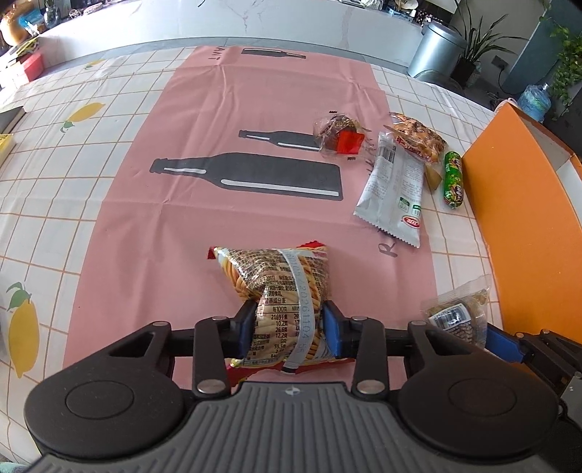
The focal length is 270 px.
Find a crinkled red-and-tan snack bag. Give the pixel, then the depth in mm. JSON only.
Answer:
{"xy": [284, 284], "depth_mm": 142}

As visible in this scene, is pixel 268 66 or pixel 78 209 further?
pixel 268 66

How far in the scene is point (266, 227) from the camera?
210 mm

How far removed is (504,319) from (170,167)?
13.97 inches

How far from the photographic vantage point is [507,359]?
13.5 centimetres

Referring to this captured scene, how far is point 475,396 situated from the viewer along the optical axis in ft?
0.155

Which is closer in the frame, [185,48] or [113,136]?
[113,136]

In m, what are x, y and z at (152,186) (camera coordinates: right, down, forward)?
(-0.121, -0.049, 0.212)

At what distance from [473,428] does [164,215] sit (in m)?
0.224

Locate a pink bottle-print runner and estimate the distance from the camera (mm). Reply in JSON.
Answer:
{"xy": [226, 226], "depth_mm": 206}

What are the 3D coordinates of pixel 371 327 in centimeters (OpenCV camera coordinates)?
(2.9, 3.1, 9.4)

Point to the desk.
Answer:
(55, 204)

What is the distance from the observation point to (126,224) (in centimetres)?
19.2

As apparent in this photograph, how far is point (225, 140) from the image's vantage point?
0.247 meters

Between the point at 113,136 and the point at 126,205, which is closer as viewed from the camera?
the point at 126,205

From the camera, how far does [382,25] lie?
3.728 feet

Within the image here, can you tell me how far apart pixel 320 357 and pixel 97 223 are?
0.203 metres

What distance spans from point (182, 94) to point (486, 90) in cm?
247.7

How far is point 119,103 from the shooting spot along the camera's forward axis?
0.851ft

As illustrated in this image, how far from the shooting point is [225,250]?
158 millimetres
